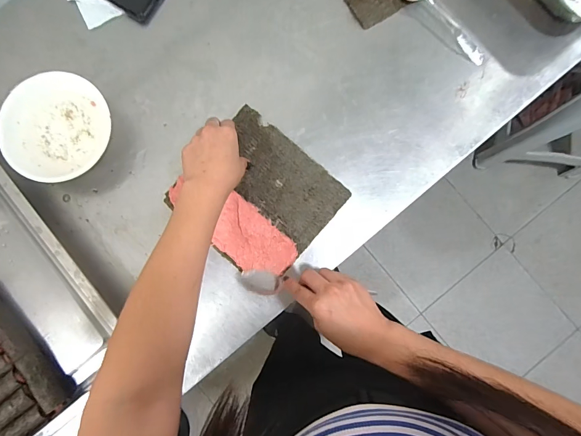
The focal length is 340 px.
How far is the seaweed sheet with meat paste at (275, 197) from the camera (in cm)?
47.3
